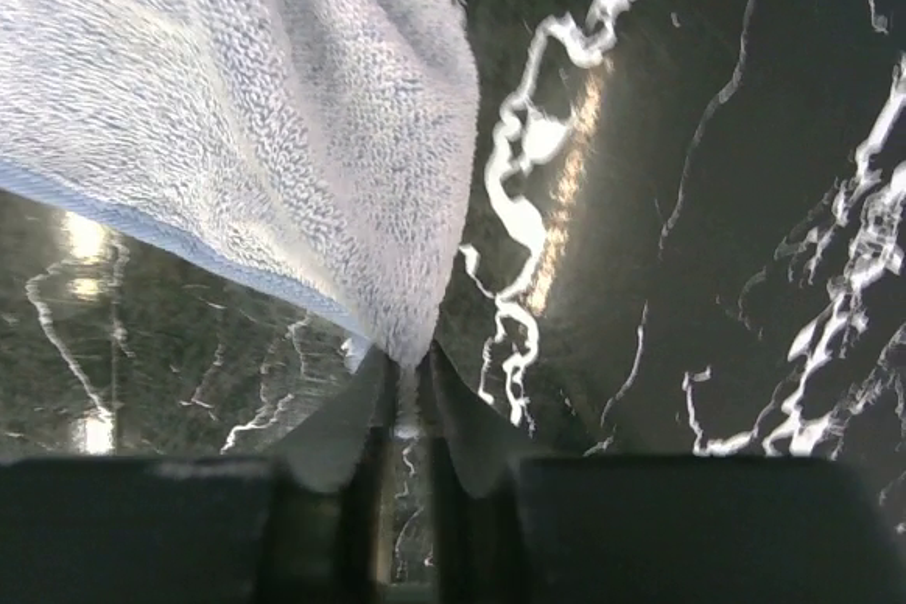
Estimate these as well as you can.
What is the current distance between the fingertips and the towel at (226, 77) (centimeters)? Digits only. 7.7
